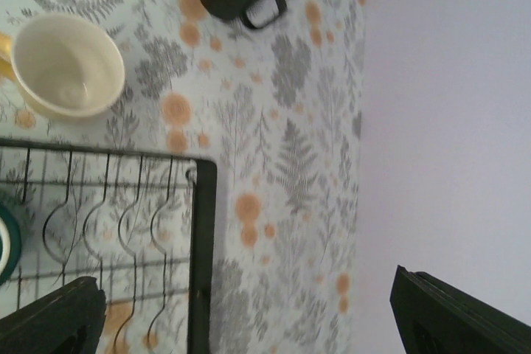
What's the sideways correction so the jaws line up with the cream-white mug? A rough figure will do. Write numbers in words.
left nineteen centimetres
Along the gripper's forward direction, how far do the fingertips have left to the cream-white mug? A rough figure will do. Write numbers in words.
twenty-five centimetres
To have my jaws aim straight at the cream-white mug, which way in my camera view: up or down?
up
